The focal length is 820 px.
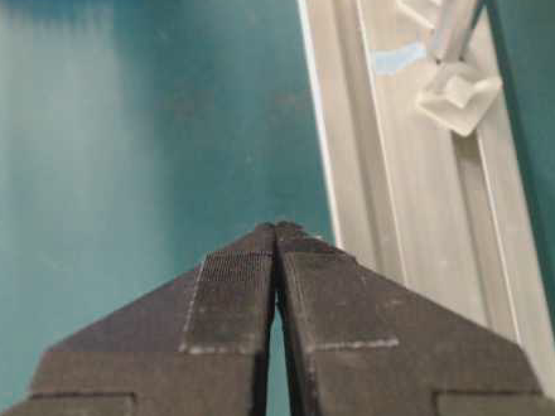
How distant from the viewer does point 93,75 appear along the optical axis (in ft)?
0.99

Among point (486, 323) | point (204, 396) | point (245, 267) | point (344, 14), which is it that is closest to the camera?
point (204, 396)

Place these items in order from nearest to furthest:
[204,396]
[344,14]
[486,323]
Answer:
[204,396] → [486,323] → [344,14]

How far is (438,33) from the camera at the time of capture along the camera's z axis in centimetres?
25.1

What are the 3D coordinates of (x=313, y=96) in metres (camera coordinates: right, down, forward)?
(0.013, -0.040, 0.292)

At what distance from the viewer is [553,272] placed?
271mm

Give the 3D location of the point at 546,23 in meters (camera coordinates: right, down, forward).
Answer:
(0.095, -0.065, 0.291)

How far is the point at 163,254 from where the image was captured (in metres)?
0.28

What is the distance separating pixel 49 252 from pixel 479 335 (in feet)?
0.72

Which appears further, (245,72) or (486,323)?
(245,72)

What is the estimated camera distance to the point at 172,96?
29.8 cm

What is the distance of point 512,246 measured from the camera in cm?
25.5

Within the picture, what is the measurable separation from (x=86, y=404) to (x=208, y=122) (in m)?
0.22

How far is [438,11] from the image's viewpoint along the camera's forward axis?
0.862 ft

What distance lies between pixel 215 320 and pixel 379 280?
0.089 ft

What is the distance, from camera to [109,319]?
0.343 feet

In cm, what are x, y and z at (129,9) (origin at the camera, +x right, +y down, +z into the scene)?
(-5.6, -7.4, 30.8)

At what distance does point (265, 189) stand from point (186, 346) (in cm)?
19.2

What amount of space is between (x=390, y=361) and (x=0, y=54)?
0.26 m

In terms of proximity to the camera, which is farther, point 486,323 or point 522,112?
point 522,112

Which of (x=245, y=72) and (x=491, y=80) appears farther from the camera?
(x=245, y=72)

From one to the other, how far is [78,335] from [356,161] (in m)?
0.18

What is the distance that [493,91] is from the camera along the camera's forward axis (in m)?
0.26
